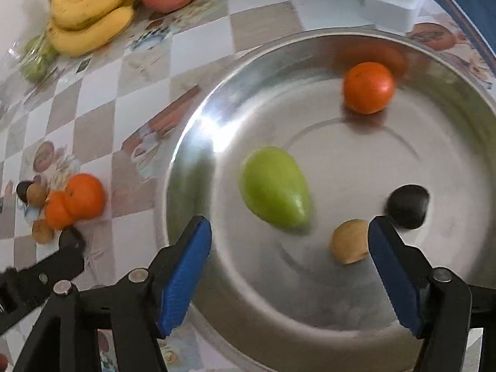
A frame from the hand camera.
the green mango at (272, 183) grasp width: 3.7 centimeters
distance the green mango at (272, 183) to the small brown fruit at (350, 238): 5.3 centimeters
